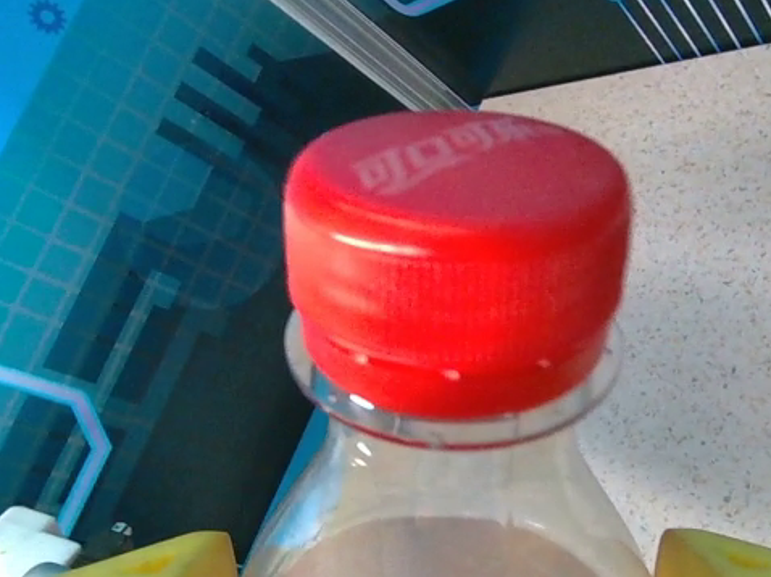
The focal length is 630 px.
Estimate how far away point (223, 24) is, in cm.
67.6
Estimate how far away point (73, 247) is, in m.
0.629
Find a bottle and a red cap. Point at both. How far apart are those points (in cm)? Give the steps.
Bottle: at (449, 560), depth ~ 7.6 cm
Red cap: at (458, 240), depth ~ 5.7 cm
Difference in the image plane ~ 3.6 cm
Depth difference = 7.6 - 5.7 = 1.9 cm
Straight-line distance = sqrt(difference in the image plane**2 + depth difference**2) = sqrt(3.6**2 + 1.9**2) = 4.1 cm
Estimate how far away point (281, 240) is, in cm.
74.8
